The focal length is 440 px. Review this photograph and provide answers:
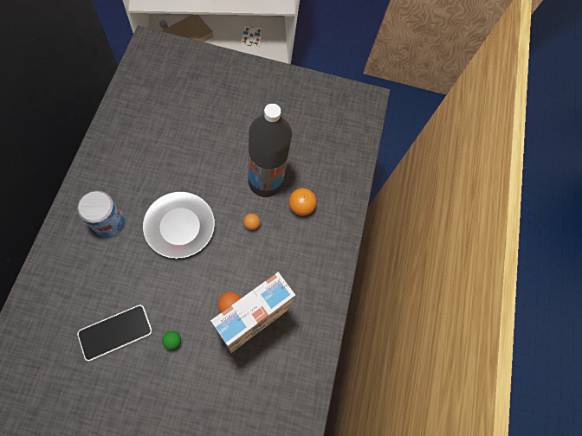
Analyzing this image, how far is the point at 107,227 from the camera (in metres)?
0.972

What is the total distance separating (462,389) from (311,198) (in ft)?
1.695

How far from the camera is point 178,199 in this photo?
1.062 m

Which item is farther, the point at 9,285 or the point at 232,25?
the point at 232,25

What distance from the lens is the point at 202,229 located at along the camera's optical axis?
3.433ft

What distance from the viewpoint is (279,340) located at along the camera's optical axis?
98.2 centimetres

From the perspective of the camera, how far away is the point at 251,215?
3.408 feet

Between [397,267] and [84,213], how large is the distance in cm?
83.3

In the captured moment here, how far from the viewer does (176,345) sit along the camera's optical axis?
92.9 cm

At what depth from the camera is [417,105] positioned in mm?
2257

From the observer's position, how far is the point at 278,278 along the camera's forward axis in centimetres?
82.4

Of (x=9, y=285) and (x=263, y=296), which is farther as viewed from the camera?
(x=9, y=285)

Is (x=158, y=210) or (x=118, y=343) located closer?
(x=118, y=343)

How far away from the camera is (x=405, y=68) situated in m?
2.190

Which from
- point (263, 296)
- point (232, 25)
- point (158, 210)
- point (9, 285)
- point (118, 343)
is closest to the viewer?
point (263, 296)

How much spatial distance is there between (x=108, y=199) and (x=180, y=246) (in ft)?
0.630

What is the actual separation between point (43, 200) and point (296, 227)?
73.2 cm

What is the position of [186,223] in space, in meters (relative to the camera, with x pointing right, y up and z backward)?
(-0.250, -0.014, -1.052)

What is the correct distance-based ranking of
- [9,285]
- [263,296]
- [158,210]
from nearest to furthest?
[263,296] < [158,210] < [9,285]

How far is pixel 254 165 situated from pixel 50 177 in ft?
2.164

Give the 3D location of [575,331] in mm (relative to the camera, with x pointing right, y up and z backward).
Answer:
(1216, -488, -1920)

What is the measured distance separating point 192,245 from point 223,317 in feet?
0.938

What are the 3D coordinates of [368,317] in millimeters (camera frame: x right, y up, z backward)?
(255, -330, -1463)
